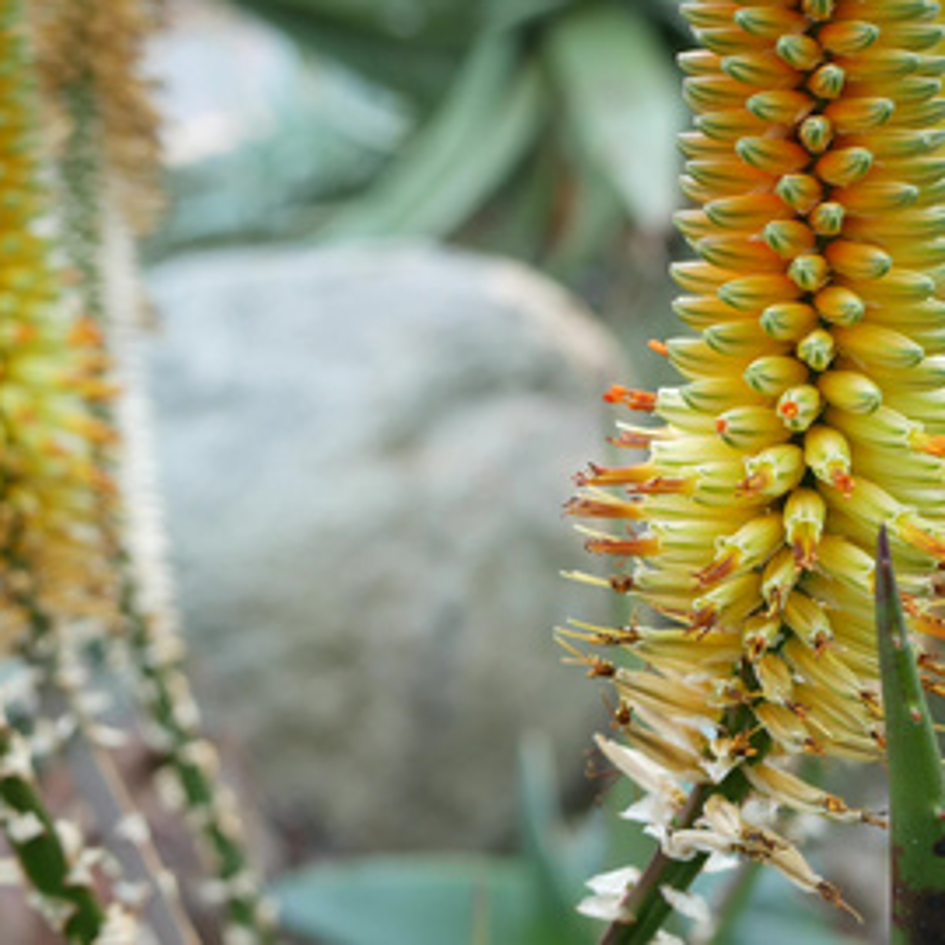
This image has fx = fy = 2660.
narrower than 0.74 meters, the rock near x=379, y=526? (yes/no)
Yes
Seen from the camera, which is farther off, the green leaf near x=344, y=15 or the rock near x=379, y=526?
The green leaf is deeper.
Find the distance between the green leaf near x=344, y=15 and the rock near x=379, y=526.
Best guess: 49.7 inches.
